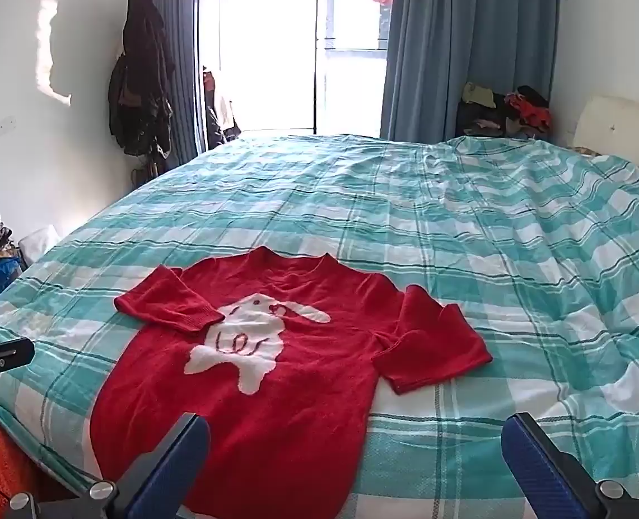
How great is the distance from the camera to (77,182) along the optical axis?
201.5 cm

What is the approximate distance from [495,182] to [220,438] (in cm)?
119.7

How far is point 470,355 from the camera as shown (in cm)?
40.5

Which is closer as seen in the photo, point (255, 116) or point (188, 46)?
point (188, 46)

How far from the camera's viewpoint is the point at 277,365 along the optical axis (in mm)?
401

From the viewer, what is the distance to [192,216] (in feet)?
2.812

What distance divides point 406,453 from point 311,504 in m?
0.110

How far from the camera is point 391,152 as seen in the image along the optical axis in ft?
4.882

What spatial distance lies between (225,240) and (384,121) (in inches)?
80.30

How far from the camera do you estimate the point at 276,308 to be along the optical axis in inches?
20.50

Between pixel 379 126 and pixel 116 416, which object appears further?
pixel 379 126

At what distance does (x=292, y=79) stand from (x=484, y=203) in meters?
2.492

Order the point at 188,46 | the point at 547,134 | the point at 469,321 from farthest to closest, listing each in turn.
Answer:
the point at 188,46 > the point at 547,134 > the point at 469,321

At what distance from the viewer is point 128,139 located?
7.632 ft

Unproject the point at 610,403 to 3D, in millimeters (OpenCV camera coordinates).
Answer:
(396, 181, 314)

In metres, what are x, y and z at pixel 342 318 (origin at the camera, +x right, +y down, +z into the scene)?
(0.034, 0.087, 0.501)

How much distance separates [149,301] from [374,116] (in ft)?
8.589

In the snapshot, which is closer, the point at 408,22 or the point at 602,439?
the point at 602,439

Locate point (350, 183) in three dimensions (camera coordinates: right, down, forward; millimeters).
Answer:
(92, -237, 1055)

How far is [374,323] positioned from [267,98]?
10.131 feet

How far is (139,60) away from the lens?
2.002 metres

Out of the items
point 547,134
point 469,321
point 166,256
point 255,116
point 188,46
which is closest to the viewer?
point 469,321

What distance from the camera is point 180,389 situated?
36.6 centimetres
